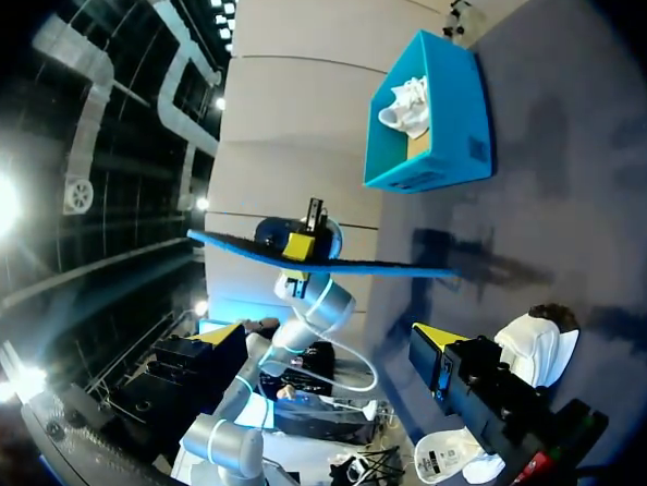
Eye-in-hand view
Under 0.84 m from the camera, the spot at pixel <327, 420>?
no
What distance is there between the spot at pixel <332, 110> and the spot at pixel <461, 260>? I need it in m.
1.73 m
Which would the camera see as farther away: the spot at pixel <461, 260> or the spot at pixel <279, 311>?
the spot at pixel <279, 311>
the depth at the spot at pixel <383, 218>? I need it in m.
0.85 m
